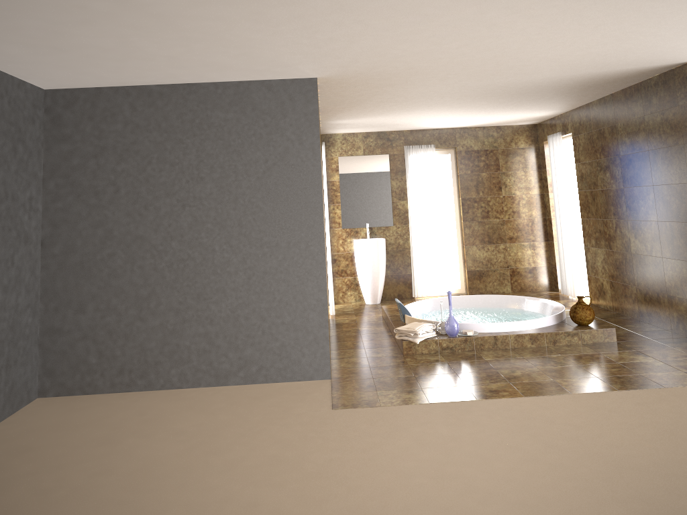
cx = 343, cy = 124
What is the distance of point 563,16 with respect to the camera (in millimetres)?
3705

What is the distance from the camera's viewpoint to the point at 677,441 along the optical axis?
3.18 metres

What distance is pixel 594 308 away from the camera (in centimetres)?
708

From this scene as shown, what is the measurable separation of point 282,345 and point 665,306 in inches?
151

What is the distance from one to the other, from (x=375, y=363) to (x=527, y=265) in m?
4.31

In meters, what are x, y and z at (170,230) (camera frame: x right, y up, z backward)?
(-1.44, -0.88, -4.82)

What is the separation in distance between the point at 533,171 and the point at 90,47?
6.89 m

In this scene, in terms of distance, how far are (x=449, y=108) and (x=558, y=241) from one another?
110 inches

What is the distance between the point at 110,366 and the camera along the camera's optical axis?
15.3 feet

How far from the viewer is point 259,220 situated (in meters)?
4.85

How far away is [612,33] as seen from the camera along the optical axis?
4.15 meters

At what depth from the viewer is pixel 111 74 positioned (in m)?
4.56

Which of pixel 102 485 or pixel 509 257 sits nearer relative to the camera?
pixel 102 485

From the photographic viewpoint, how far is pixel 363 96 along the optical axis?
6005 millimetres

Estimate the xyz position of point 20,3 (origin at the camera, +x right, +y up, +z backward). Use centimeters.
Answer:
(-168, 63, -302)

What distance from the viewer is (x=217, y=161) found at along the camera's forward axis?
4.91 m

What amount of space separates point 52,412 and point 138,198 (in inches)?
65.4

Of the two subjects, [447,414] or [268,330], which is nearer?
[447,414]

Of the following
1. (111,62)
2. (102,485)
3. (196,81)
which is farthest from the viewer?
(196,81)

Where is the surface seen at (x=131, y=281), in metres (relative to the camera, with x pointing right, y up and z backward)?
(-1.73, -1.29, -4.75)

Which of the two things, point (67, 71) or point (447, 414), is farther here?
point (67, 71)

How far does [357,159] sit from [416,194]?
1.02m

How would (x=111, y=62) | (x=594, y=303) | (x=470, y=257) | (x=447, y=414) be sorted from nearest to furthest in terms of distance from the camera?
(x=447, y=414), (x=111, y=62), (x=594, y=303), (x=470, y=257)
